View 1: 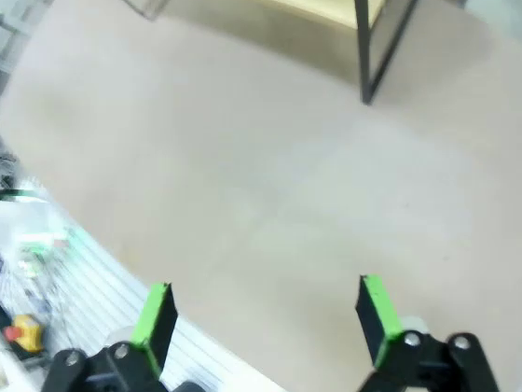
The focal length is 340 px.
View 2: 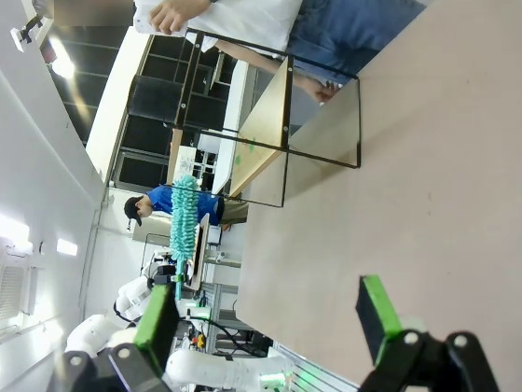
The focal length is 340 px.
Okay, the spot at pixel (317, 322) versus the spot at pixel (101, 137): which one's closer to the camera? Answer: Of the spot at pixel (317, 322) and the spot at pixel (101, 137), the one in front from the camera's view is the spot at pixel (317, 322).
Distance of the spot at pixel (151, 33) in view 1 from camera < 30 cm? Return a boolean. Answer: false
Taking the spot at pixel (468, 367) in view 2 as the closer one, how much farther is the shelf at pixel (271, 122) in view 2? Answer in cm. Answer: Relative to the spot at pixel (468, 367) in view 2, the shelf at pixel (271, 122) in view 2 is further back by 54.6 cm.
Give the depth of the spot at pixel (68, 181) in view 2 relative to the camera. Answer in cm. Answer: The distance between the lens and the spot at pixel (68, 181) in view 2 is 374.0 cm.
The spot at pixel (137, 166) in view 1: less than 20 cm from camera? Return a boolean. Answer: false
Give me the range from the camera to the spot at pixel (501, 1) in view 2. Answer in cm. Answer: The spot at pixel (501, 1) in view 2 lies at roughly 29.5 cm from the camera.
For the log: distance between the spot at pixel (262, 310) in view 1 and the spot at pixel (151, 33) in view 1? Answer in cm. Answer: The distance of the spot at pixel (262, 310) in view 1 from the spot at pixel (151, 33) in view 1 is about 47.2 cm.
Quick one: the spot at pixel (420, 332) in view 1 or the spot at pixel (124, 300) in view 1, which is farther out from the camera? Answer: In terms of distance to the camera, between the spot at pixel (124, 300) in view 1 and the spot at pixel (420, 332) in view 1 the larger belongs to the spot at pixel (124, 300) in view 1.
